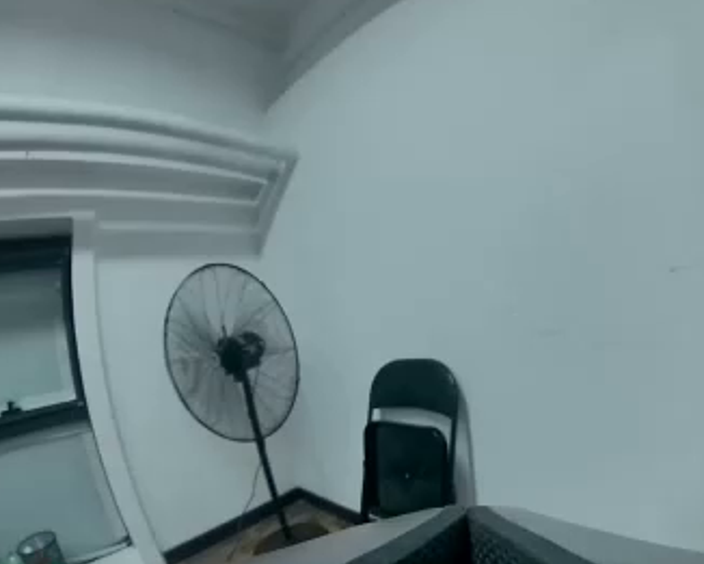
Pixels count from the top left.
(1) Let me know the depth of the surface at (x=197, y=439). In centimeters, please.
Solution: 170.5
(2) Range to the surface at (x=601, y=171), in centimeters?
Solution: 73.5
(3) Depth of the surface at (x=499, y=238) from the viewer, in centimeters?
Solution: 97.1
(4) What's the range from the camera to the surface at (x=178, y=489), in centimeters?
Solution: 155.9
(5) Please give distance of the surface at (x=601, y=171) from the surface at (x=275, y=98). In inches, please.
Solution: 78.6
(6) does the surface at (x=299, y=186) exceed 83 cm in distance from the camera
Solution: yes
